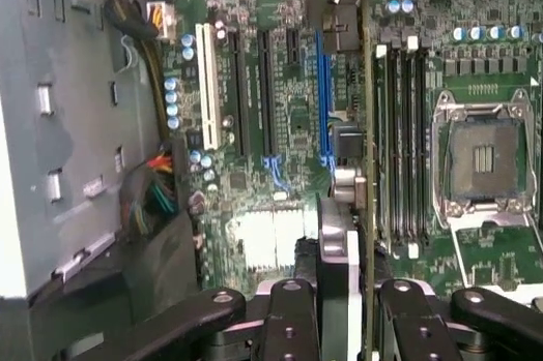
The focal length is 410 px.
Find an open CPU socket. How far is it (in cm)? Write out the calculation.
Pixel: (484, 159)
Edges: (433, 205), (535, 191)
Apparent size = sqrt((535 - 433)**2 + (205 - 191)**2) = 103 px
Actual size ~ 7.8 cm
Distance from the camera = focal length * actual size / apparent size = 410 * 7.8 / 103 = 31.0 cm
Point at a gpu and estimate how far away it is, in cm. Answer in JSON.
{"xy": [339, 259], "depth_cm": 11.7}
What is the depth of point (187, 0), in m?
0.287
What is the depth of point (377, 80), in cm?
28.9
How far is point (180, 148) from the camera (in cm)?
28.8
